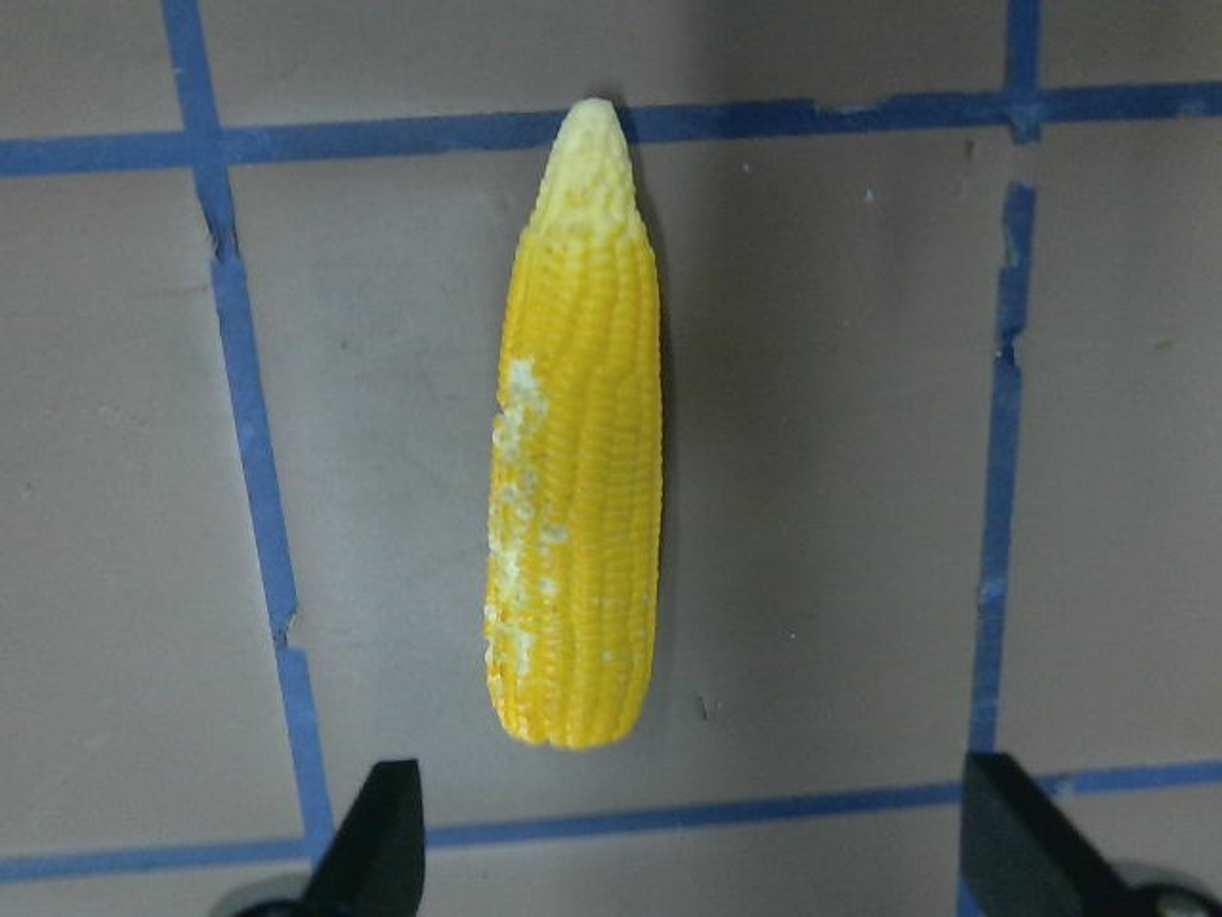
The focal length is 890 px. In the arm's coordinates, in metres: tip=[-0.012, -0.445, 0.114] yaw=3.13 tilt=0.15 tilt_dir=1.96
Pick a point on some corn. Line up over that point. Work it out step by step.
Corn: at (575, 505)
Going straight down, the gripper lands at: (639, 575)
Offset right in the image ~ -0.017 m
Offset up in the image ~ 0.024 m
Image right, in the arm's axes = (cos(yaw), sin(yaw)) = (cos(3.13), sin(3.13)) = (-1.000, 0.012)
Image up, in the arm's axes = (-sin(yaw), cos(yaw)) = (-0.012, -1.000)
Move = offset right * image right + offset up * image up = -0.017 * (-1.000, 0.012) + 0.024 * (-0.012, -1.000) = (0.017, -0.024) m
New position = tip + move = (-0.012, -0.445) + (0.017, -0.024) = (0.005, -0.469) m
Length of the move = sqrt(0.017**2 + (-0.024)**2) = 0.029 m
Lined up already (within 0.02 m)? 0.029 >= 0.02, so no
